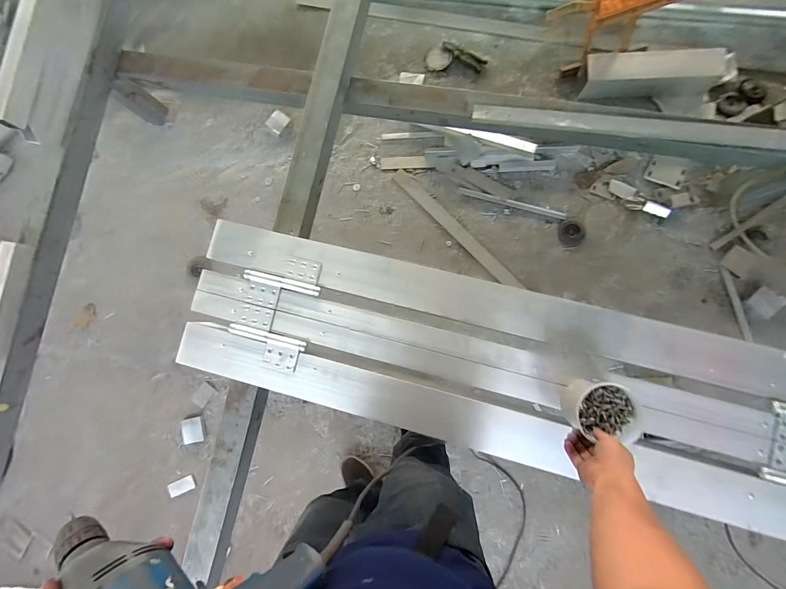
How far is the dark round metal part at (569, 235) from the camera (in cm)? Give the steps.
Opposite edges: (556, 233), (586, 233)
Physical size ~ 11.0 cm
Apparent size = 586 - 556 = 30 px
Focal length ~ 340 px
Depth = focal length * physical size / apparent size = 340 * 11.0 / 30 = 124.7 cm
